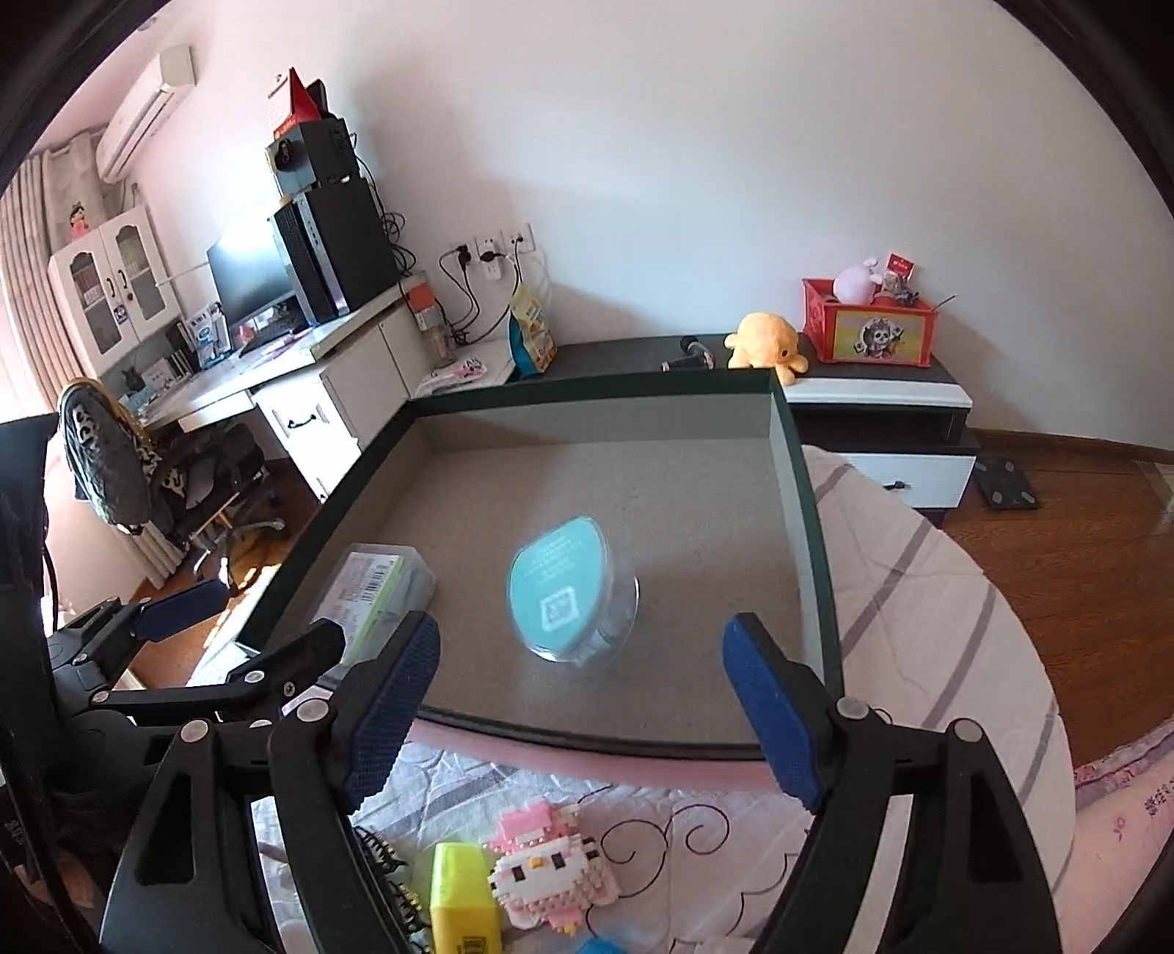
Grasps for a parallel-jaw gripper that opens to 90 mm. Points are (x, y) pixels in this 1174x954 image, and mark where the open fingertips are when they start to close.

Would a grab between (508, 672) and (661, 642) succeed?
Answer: Yes

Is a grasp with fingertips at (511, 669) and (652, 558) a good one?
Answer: Yes

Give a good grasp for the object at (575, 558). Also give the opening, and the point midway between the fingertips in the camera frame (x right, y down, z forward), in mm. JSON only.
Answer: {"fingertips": [[506, 624], [660, 605]], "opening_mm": 75, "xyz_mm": [2, 54, 210]}

